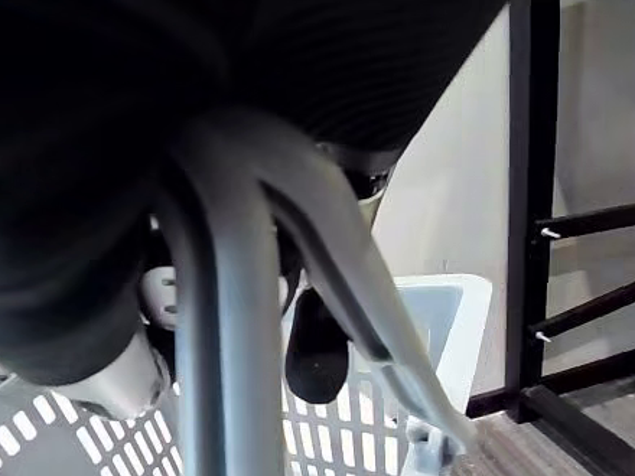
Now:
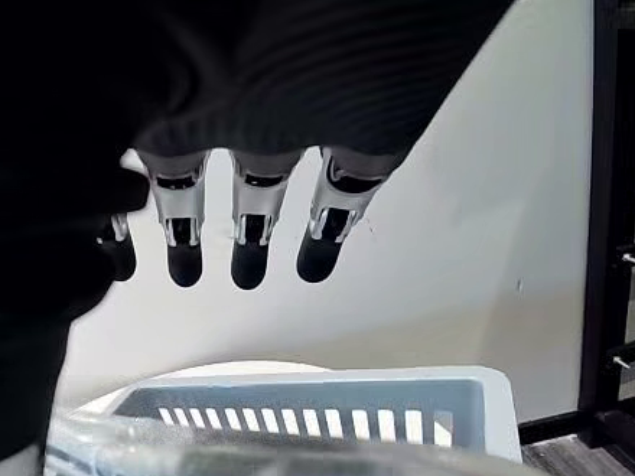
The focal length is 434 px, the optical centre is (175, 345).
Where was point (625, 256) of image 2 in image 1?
[544, 230]
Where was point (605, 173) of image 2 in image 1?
[523, 148]
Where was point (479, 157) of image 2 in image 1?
hidden
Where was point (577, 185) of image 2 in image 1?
[497, 161]
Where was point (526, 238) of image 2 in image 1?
[449, 215]
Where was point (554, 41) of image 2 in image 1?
hidden
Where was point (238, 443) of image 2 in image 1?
moved
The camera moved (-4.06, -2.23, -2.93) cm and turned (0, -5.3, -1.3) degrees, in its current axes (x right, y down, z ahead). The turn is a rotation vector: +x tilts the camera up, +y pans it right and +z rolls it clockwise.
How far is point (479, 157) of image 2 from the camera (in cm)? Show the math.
Same point in image 1: hidden, so can't triangulate
Depth by eye ≈ 51.2 cm
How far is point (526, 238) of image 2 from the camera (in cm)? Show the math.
Same point in image 1: (449, 215)
Lens distortion: small
With the camera's turn undone = (449, 215) rotated by (0, 5.3, 1.3) degrees = (512, 213)
Shift in y = 213 - 238 = -25 px
Pixels from centre = 213 - 345 = -132 px
Depth = (focal length × move down - pixels from centre × move ahead) / shift = (434 × (-2.23) - (-132) × (-2.93)) / (-25) = (-967.82 - 386.76) / (-25) = -1354.58 / (-25) = 54.2 cm
